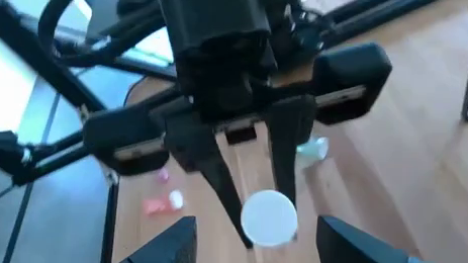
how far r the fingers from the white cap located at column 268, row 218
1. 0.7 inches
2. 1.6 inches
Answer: 2. 1.6 inches
